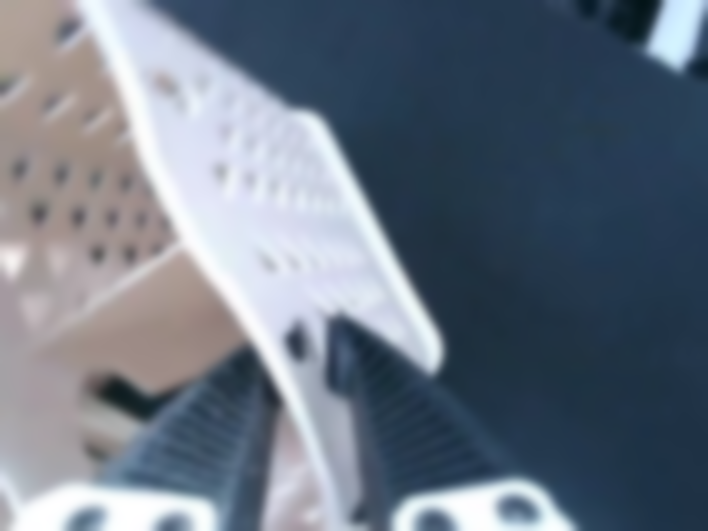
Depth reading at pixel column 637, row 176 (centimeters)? 30.3 centimetres
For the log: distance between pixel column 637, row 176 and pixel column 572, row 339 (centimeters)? 10.2 centimetres
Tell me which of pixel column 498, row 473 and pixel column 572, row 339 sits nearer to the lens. pixel column 498, row 473
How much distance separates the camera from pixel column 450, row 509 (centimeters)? 7.7 centimetres
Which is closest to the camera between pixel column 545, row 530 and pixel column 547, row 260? pixel column 545, row 530
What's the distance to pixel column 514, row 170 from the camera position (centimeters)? 29.6 centimetres
